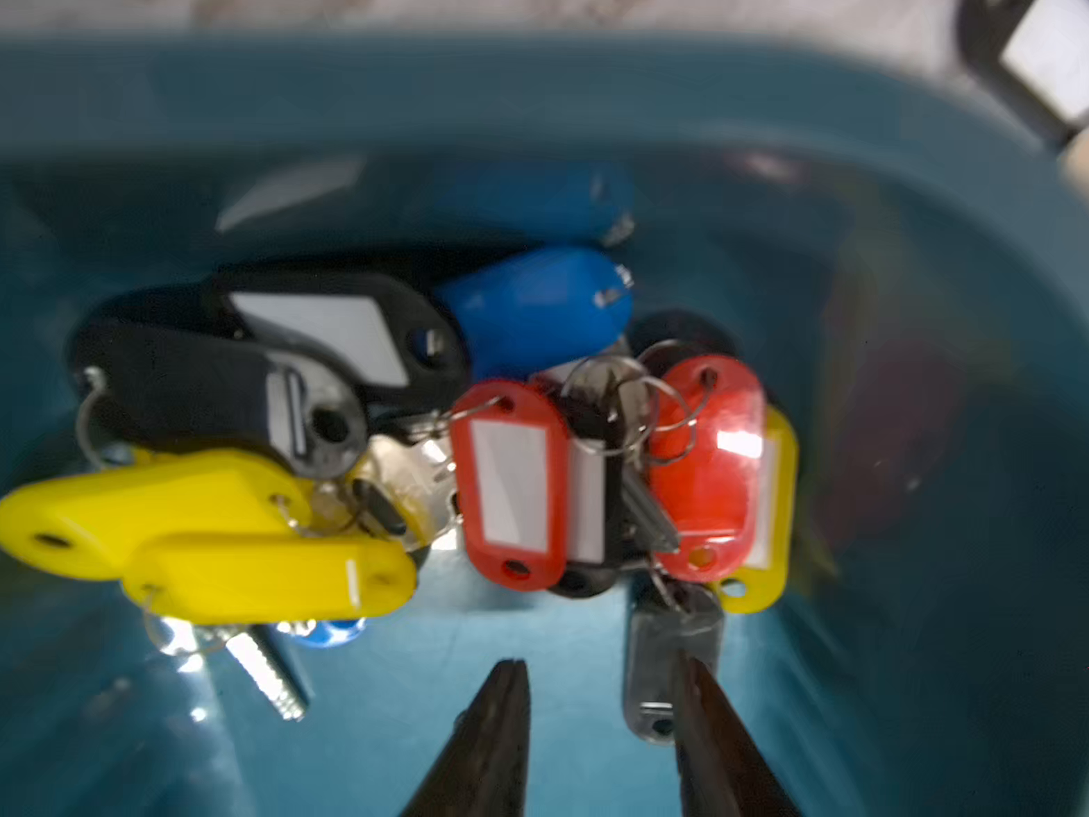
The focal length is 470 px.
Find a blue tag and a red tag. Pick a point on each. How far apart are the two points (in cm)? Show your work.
Blue tag: at (539, 309), depth ≈ 7.3 cm
Red tag: at (507, 427), depth ≈ 7.7 cm
Offset in the image plane ≈ 1.8 cm
Depth offset = 7.7 - 7.3 = 0.4 cm
Distance = √(offset in the image plane² + depth offset²) = √(1.8² + 0.4²) = 1.8 cm
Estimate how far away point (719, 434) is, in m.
0.083
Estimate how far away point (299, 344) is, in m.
0.073
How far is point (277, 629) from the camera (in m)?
0.100
